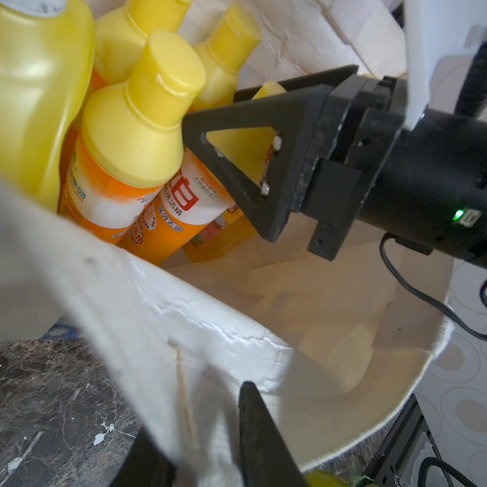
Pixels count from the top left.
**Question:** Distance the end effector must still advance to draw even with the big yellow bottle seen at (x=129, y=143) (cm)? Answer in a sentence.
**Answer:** The along-axis distance from the fingertips to the big yellow bottle seen at (x=129, y=143) works out to 7.0 cm.

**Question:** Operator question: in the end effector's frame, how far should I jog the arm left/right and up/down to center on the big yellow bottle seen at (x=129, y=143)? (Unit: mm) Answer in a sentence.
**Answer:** To center the big yellow bottle seen at (x=129, y=143) on the tool axis, the gripper moves 35 mm left and 70 mm up.

